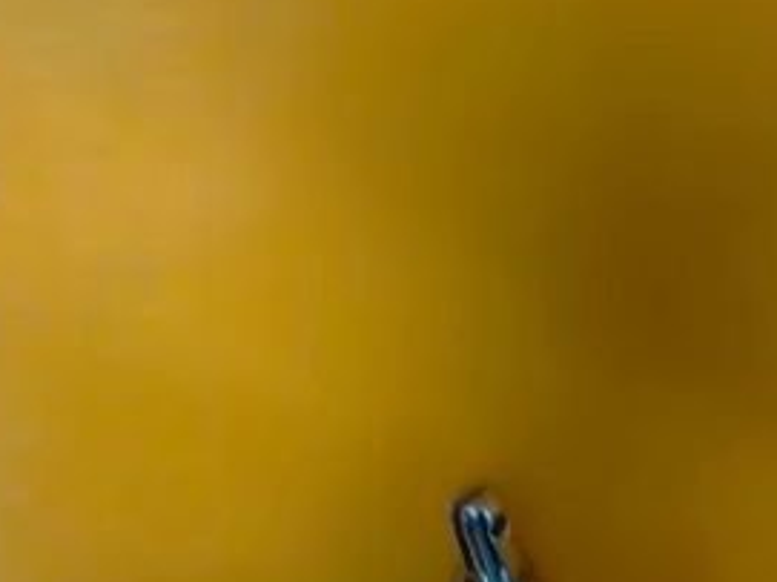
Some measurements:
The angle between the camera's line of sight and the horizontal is 67°.
